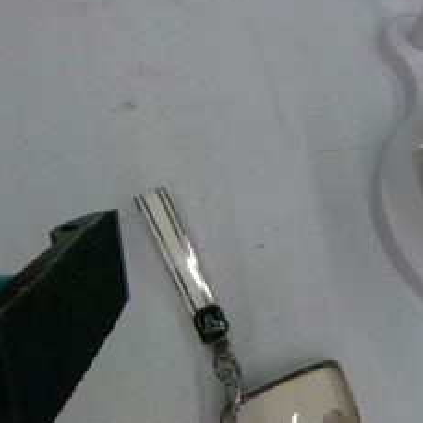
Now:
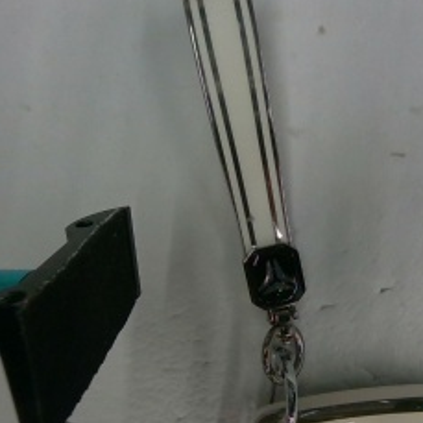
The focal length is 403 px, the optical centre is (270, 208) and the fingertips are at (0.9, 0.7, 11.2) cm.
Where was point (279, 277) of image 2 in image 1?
[213, 323]
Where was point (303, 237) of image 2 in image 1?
[222, 301]
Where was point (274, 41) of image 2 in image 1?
[182, 209]
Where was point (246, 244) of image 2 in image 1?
[191, 311]
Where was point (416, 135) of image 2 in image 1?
[266, 235]
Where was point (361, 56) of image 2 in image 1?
[227, 205]
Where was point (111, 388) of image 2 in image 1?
out of view
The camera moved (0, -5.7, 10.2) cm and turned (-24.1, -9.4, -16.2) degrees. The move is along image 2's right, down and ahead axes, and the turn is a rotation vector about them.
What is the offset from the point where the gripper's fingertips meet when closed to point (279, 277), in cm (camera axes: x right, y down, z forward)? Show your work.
Match in image 1: (213, 323)
Lens distortion: small
Without the rotation = (213, 323) rotated by (24.1, 9.4, 16.2) degrees = (275, 141)
Shift in y = 141 - 277 = -136 px
Pixels from centre = 141 - 208 = -67 px
Depth = (focal length × move down - pixels from centre × move ahead) / shift = (403 × (-5.7) - (-67) × 10.2) / (-136) = (-2297.1 - (-683.4)) / (-136) = -1613.7 / (-136) = 11.9 cm
Right of the camera = (x - centre x) × depth / focal length = (279 - 270) × 11.9 / 403 = 0.3 cm
Down from the camera = (y - centre y) × depth / focal length = (277 - 208) × 11.9 / 403 = 2.0 cm
Offset = (right, down, depth) - fingertips = (0.3, 2.0, 11.9) - (0.9, 0.7, 11.2) = (-0.6, 1.3, 0.7) cm
Between the fingers? maybe
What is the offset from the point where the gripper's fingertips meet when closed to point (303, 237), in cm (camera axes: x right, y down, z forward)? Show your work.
Match in image 1: (222, 301)
Lens distortion: small
Without the rotation = (222, 301) rotated by (24.1, 9.4, 16.2) degrees = (289, 123)
Shift in y = 123 - 237 = -114 px
Pixels from centre = 123 - 208 = -85 px
Depth = (focal length × move down - pixels from centre × move ahead) / shift = (403 × (-5.7) - (-85) × 10.2) / (-114) = (-2297.1 - (-867)) / (-114) = -1430.1 / (-114) = 12.5 cm
Right of the camera = (x - centre x) × depth / focal length = (303 - 270) × 12.5 / 403 = 1.0 cm
Down from the camera = (y - centre y) × depth / focal length = (237 - 208) × 12.5 / 403 = 0.9 cm
Offset = (right, down, depth) - fingertips = (1.0, 0.9, 12.5) - (0.9, 0.7, 11.2) = (0.1, 0.2, 1.3) cm
Between the fingers? maybe
